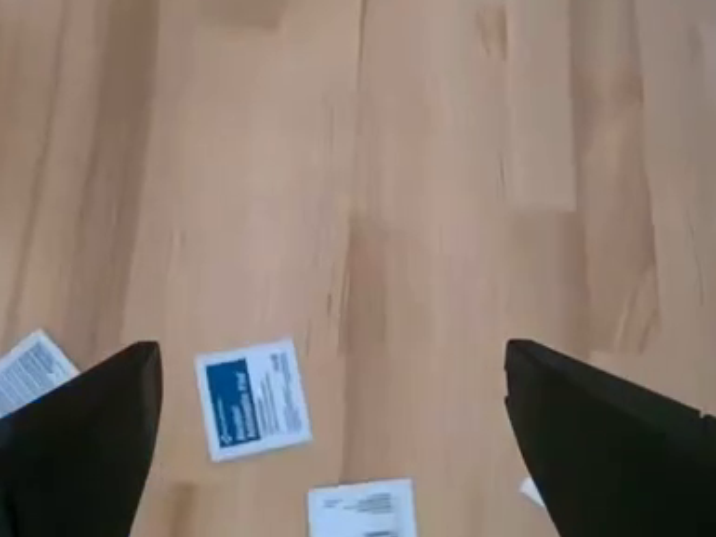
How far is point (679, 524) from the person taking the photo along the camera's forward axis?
7.1cm

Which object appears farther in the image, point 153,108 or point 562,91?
point 562,91

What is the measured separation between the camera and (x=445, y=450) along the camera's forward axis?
1.026ft

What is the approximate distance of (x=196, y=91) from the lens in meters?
0.312

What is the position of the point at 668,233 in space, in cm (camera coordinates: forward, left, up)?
(38.1, -18.3, 2.1)

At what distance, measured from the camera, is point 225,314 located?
29.3cm

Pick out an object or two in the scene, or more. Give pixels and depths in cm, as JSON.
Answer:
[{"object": "blue-printed packet", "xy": [250, 398], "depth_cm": 28.9}]

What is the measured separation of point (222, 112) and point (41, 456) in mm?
276

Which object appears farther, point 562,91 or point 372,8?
point 562,91

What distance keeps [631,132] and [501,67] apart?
91mm

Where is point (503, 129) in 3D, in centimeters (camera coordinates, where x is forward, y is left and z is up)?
(36.2, -8.3, 8.1)

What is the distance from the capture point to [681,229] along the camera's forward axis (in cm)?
38.4

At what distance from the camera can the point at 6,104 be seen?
0.922 ft

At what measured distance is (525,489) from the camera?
1.054 ft

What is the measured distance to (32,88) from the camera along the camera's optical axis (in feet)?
0.940

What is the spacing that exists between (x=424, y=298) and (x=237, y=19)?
0.605 ft

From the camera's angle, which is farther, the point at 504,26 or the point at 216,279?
the point at 504,26
